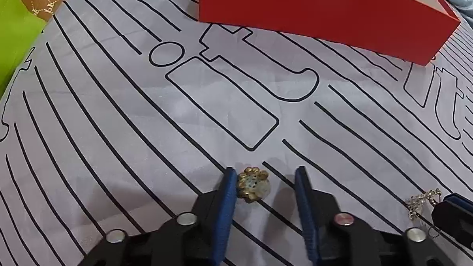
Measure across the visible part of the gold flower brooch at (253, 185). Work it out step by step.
Physical span ~ 1.9 cm
Endpoints: (253, 166), (253, 202)
Span in pixels = 202 - 166 = 36 px
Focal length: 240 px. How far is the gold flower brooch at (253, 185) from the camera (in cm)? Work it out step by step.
Distance from the camera = focal length * physical span / span in pixels = 240 * 1.9 / 36 = 12.7 cm
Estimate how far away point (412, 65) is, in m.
0.206
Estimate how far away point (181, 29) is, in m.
0.176
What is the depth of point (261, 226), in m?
0.117
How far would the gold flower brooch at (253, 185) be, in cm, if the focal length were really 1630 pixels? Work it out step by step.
Distance from the camera = focal length * physical span / span in pixels = 1630 * 1.9 / 36 = 86.0 cm
